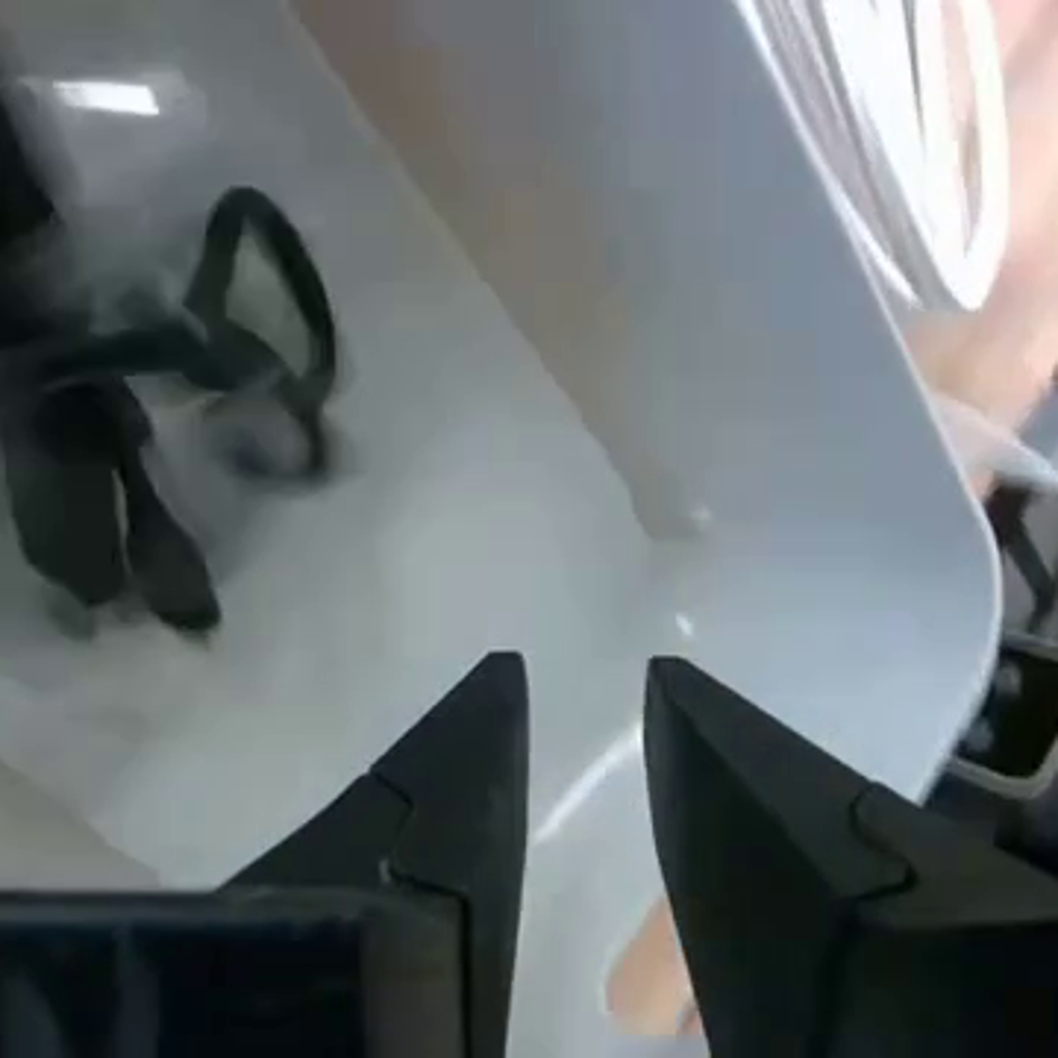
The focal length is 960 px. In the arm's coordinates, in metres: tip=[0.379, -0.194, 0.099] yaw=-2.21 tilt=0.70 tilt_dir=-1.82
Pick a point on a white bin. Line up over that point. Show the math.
White bin: at (783, 386)
Where the gripper would land: (275, 607)
Gap right in the picture: about 0.067 m
Gap up in the picture: about 0.040 m
Picture right, in the arm's axes = (cos(yaw), sin(yaw)) = (cos(-2.21), sin(-2.21)) = (-0.597, -0.803)
Picture up, in the arm's axes = (-sin(yaw), cos(yaw)) = (0.803, -0.597)
Move = gap right * picture right + gap up * picture up = 0.067 * (-0.597, -0.803) + 0.040 * (0.803, -0.597) = (-0.008, -0.078) m
Target = tip + move = (0.379, -0.194) + (-0.008, -0.078) = (0.371, -0.272) m
Distance to move = sqrt((-0.008)^2 + (-0.078)^2) = 0.078 m
Lined up already (within 0.02 m)? 0.078 >= 0.02, so no
